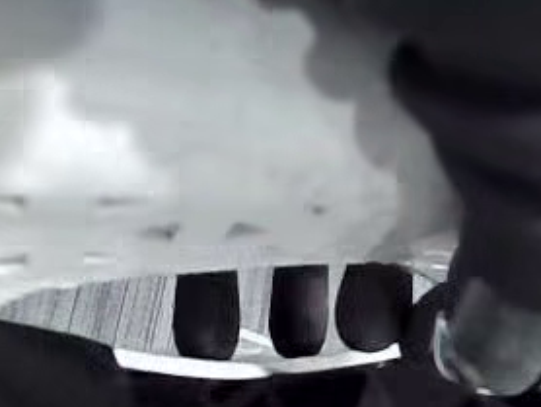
The distance from the camera to the spot at pixel (74, 148) comes out to fifty-eight millimetres.
The photo places the spot at pixel (520, 367) at a depth of eighty-four millimetres.
The 3D distance between the spot at pixel (380, 115) and the spot at pixel (279, 80) comes to twelve millimetres.
From the look of it, the spot at pixel (380, 115) is sixty-five millimetres from the camera.
Going straight from the spot at pixel (520, 367) to the spot at pixel (178, 221) covers fifty-five millimetres.
From the spot at pixel (74, 148) to the spot at pixel (524, 51) it is forty millimetres.
